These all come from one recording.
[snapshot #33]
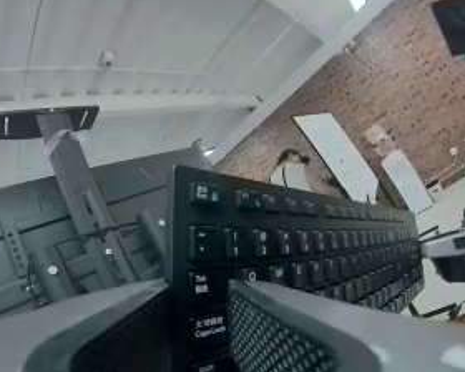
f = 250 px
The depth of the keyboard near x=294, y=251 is 0.15 m.
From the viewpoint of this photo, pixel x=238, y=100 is 3.80 m away.
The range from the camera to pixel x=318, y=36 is 3.30 m.
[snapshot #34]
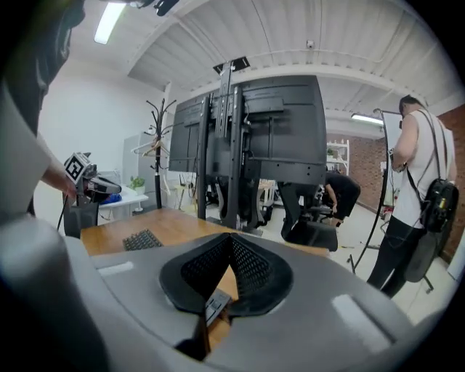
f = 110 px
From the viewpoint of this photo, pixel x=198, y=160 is 0.60 m away.
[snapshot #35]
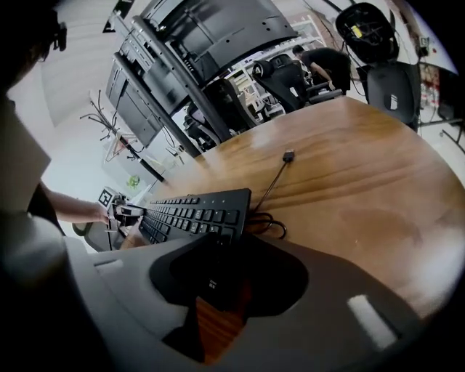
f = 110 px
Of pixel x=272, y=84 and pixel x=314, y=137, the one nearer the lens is pixel x=314, y=137.
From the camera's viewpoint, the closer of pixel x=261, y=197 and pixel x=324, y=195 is pixel x=324, y=195.
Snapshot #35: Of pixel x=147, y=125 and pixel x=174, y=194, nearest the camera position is pixel x=174, y=194.
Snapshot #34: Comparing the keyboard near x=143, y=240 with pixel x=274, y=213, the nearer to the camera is the keyboard near x=143, y=240.
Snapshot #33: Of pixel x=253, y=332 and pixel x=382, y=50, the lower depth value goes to pixel x=253, y=332.
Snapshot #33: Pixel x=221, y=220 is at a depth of 0.13 m.
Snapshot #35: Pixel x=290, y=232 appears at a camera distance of 0.10 m.
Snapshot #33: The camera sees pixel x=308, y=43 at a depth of 3.48 m.
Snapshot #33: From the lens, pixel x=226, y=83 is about 3.29 m away.
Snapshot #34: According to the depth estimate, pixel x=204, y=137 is 0.59 m from the camera.
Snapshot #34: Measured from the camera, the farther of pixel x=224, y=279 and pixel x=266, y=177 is pixel x=266, y=177.
